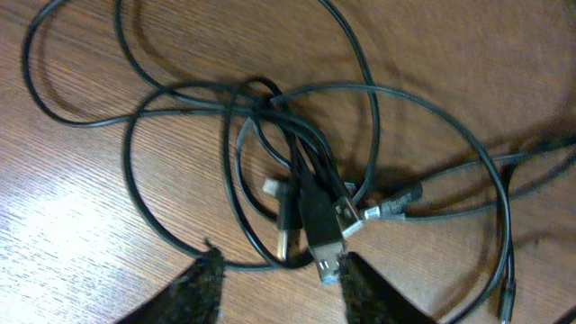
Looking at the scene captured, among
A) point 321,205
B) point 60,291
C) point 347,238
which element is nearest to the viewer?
point 321,205

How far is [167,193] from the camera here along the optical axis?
172 mm

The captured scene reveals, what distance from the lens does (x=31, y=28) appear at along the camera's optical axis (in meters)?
0.175

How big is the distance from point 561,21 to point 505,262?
0.125 m

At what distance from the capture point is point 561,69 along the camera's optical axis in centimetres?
14.6

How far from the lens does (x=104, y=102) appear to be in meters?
0.173

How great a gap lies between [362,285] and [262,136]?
0.338ft

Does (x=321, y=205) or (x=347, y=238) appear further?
(x=347, y=238)

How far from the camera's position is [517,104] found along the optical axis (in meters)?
0.149

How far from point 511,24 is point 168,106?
0.620ft

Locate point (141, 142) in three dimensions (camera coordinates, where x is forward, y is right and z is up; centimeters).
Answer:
(17.2, -8.7, 1.2)

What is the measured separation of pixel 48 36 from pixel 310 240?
19.7cm

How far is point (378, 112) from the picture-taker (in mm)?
154

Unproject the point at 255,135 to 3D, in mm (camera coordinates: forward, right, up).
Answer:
(165, -19, 15)

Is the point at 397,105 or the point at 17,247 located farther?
the point at 17,247

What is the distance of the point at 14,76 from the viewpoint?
179 mm

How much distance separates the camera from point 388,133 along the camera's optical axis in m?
0.157
